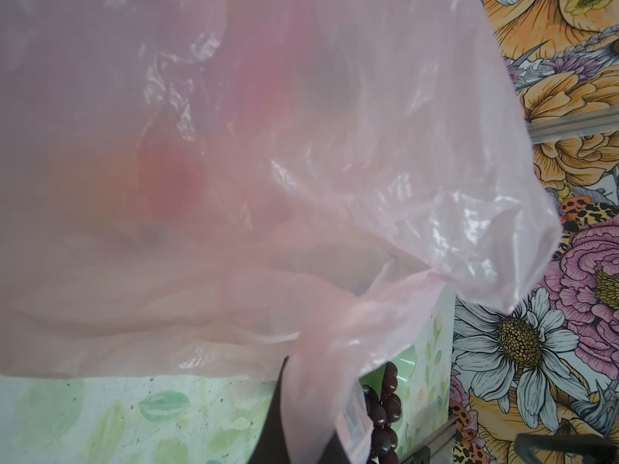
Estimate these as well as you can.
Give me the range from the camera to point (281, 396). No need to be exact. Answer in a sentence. It's 73mm away.
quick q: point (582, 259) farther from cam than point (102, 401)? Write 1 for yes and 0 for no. 1
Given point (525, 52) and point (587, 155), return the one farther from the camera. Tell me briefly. Point (587, 155), I'd say.
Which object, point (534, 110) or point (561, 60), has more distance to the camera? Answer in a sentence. Point (534, 110) is the more distant one.
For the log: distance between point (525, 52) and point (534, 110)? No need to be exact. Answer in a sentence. I'd say 205mm.
